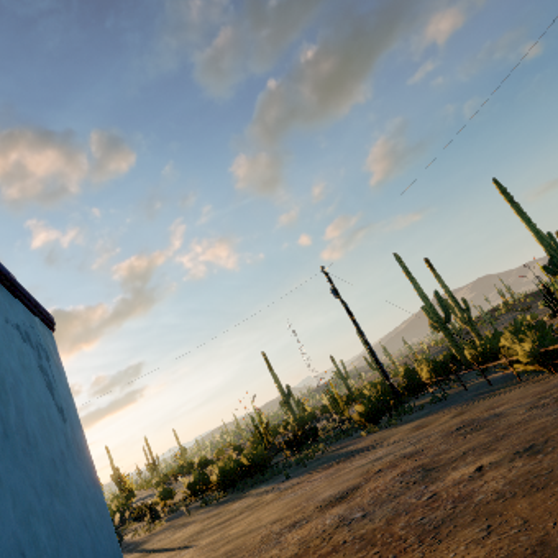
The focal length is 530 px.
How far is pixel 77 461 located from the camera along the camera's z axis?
23.8 ft

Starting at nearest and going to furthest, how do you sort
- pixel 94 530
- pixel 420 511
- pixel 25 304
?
pixel 94 530 → pixel 25 304 → pixel 420 511

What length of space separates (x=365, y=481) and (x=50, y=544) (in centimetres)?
1003

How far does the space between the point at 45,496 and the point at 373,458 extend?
1356 cm

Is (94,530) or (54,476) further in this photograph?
(94,530)

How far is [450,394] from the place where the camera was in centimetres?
2924

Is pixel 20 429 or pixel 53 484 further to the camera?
pixel 53 484

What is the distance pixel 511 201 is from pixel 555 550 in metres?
31.6

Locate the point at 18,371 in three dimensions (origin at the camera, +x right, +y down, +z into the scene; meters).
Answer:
(-3.01, 1.06, 5.80)

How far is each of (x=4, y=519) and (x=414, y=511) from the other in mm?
6610

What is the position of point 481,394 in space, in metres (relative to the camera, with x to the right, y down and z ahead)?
(7.75, 4.37, 23.76)

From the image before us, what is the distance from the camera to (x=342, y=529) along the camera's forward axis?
990cm

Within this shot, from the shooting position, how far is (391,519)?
9121mm

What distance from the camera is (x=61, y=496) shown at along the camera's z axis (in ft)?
19.1

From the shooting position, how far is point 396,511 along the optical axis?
957 centimetres

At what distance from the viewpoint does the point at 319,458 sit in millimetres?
26457

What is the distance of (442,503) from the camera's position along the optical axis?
345 inches

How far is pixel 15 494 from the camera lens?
4389mm

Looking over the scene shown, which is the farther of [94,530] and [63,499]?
[94,530]

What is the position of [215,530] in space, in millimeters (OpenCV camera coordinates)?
(-2220, 7813, 17774)

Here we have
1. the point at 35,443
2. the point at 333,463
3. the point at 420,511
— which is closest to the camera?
the point at 35,443

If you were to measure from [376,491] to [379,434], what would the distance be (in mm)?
14103

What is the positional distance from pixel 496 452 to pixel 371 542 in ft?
10.9
